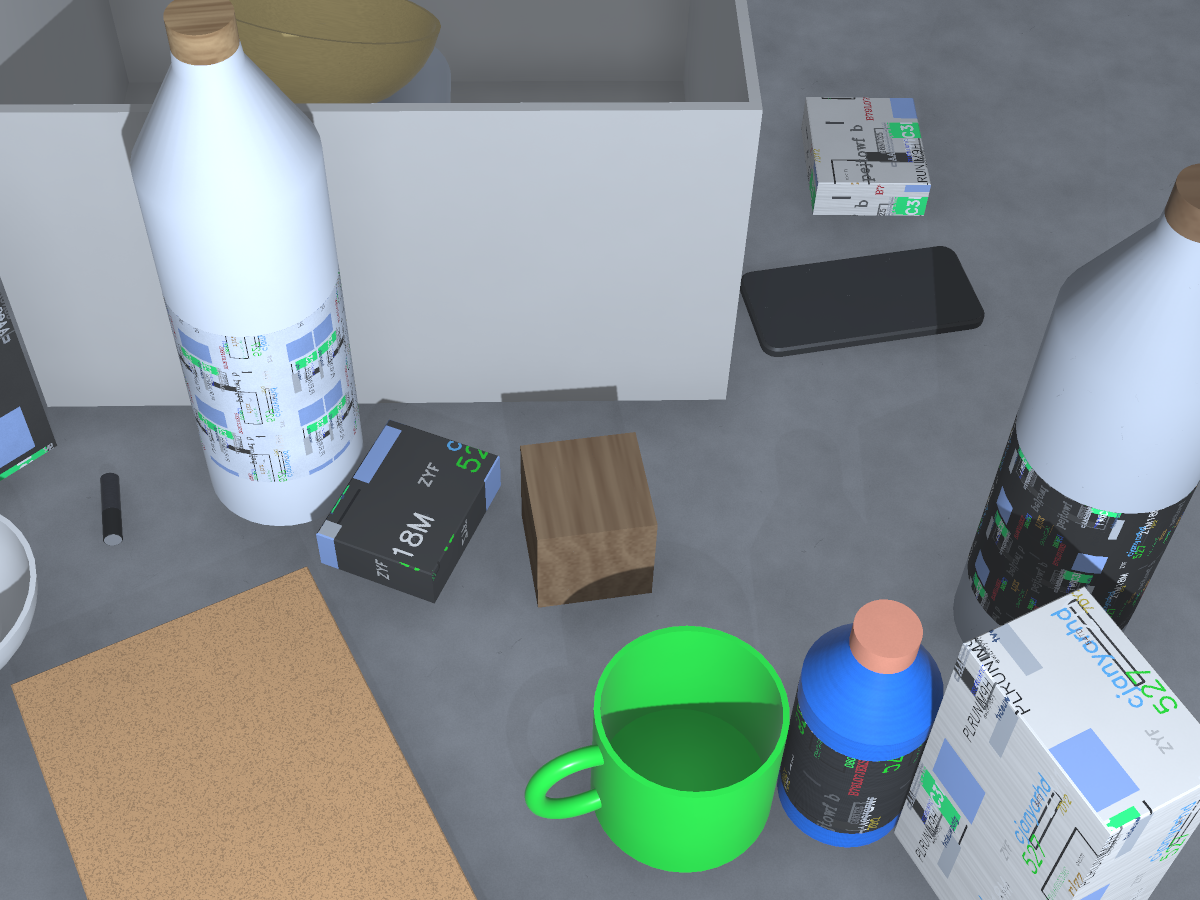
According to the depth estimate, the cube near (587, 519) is 85.4 centimetres from the camera.
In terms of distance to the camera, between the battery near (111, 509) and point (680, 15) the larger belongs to point (680, 15).
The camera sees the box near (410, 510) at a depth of 89.7 centimetres.
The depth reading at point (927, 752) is 74.7 centimetres.
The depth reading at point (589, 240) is 88.3 centimetres.
